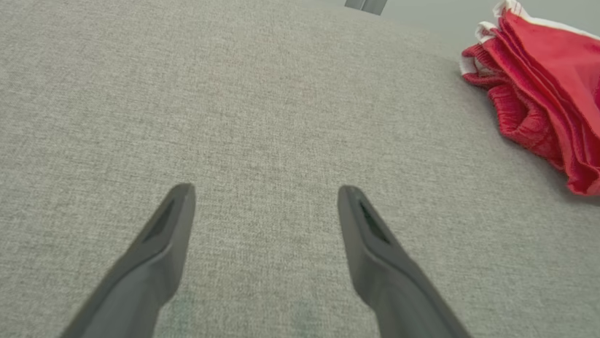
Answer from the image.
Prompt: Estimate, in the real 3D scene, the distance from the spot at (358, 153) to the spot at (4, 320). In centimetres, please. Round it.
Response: approx. 18 cm

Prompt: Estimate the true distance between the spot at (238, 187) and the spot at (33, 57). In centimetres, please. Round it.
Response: approx. 15 cm

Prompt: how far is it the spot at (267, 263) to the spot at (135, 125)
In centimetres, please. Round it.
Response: approx. 10 cm

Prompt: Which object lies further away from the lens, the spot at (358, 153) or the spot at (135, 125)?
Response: the spot at (358, 153)

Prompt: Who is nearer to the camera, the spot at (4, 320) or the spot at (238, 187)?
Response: the spot at (4, 320)

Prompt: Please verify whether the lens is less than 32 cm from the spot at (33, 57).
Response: yes

